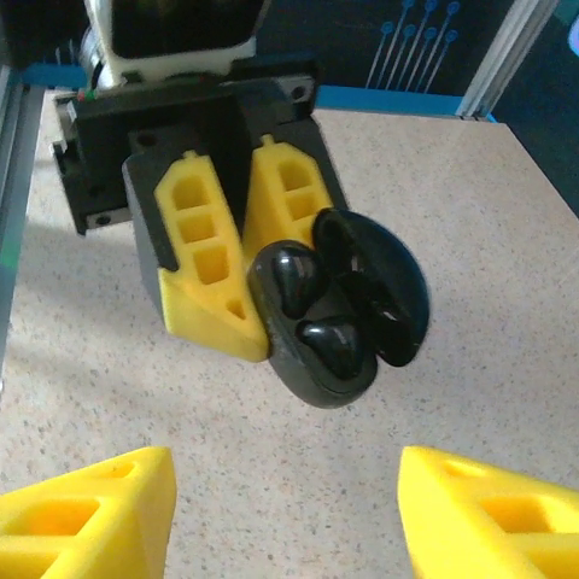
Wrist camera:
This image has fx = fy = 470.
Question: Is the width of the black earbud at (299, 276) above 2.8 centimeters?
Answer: no

